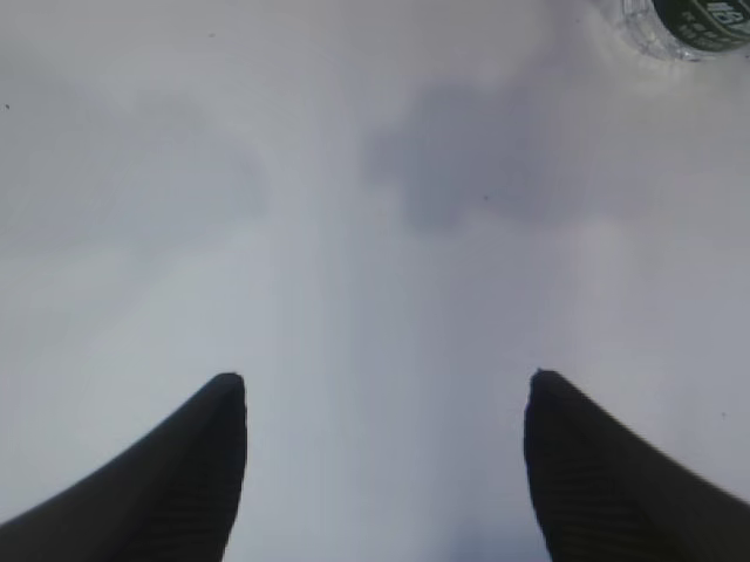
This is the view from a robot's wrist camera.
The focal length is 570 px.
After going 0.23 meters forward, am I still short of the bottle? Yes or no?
No.

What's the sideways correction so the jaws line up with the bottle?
Right by 0.119 meters.

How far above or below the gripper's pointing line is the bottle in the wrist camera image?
Up by 0.076 meters.

